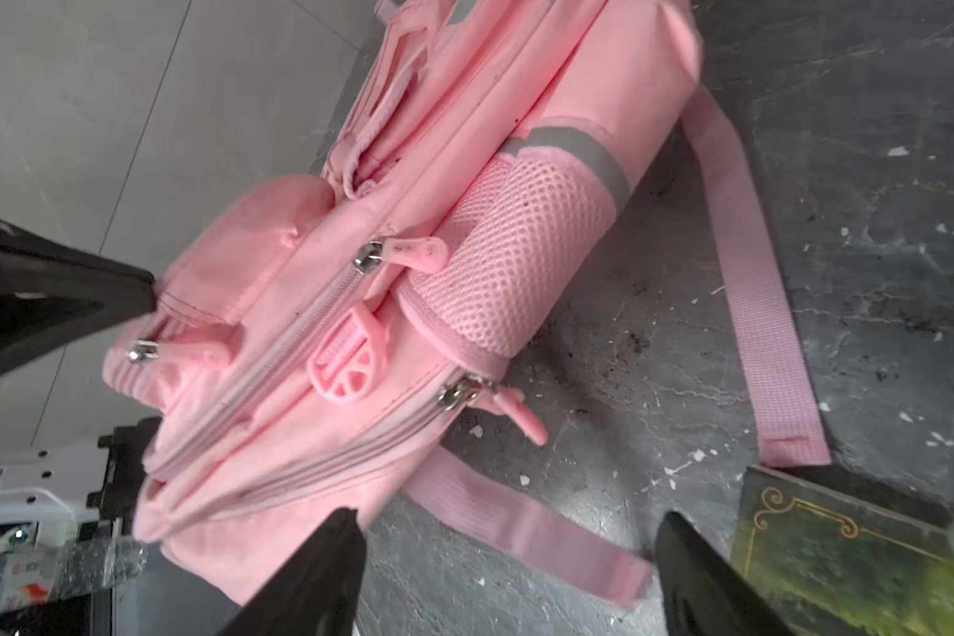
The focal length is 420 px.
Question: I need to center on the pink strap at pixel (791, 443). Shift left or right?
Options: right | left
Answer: right

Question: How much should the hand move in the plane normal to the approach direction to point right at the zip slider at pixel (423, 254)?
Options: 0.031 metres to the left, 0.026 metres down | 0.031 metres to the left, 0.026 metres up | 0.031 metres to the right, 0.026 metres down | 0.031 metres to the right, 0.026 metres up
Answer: 0.031 metres to the left, 0.026 metres up

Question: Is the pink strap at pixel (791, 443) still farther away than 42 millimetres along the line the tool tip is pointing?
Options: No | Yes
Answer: Yes

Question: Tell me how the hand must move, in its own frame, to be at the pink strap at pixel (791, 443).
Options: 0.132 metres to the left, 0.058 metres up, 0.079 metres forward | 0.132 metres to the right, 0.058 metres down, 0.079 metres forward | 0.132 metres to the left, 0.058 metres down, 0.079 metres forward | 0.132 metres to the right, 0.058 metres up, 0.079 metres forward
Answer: 0.132 metres to the right, 0.058 metres down, 0.079 metres forward

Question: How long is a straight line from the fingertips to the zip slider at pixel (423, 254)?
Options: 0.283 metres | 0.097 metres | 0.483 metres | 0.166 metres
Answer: 0.097 metres

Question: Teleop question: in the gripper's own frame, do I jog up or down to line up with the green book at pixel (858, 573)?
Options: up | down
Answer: down

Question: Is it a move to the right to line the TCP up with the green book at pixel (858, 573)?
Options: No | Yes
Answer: Yes

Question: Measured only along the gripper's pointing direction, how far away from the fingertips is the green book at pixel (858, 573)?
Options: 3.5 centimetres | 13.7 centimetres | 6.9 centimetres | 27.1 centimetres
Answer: 3.5 centimetres

